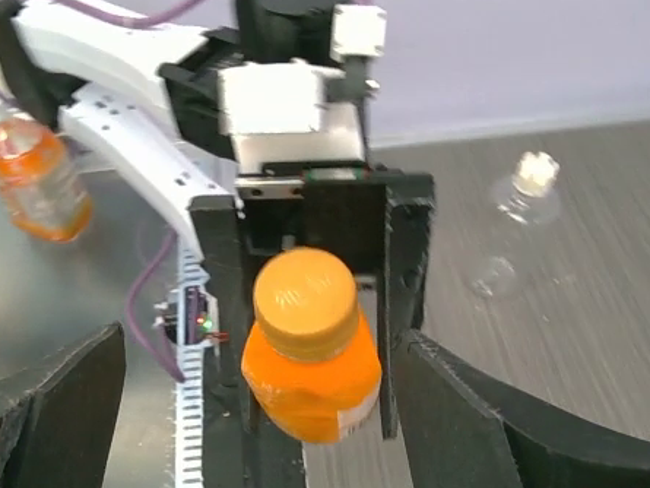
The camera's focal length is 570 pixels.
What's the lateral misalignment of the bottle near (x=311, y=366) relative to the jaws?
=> Right by 2.0 centimeters
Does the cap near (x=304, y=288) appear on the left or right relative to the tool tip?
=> Right
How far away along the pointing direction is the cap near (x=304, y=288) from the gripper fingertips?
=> 4.5 centimeters
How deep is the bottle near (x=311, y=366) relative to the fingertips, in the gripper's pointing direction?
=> 2.9 centimeters
